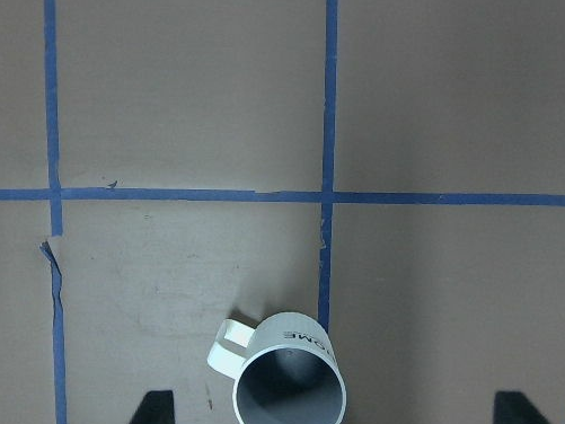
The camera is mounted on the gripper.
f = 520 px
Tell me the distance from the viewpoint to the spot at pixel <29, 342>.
~19 inches.
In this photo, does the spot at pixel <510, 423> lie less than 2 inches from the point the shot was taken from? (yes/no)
No.
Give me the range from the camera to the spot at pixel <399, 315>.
~19 inches.
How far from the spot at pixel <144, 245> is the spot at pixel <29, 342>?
~6 inches.
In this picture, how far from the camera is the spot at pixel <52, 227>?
~18 inches.
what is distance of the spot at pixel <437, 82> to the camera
~18 inches.
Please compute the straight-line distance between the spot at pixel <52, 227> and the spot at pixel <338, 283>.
~10 inches.
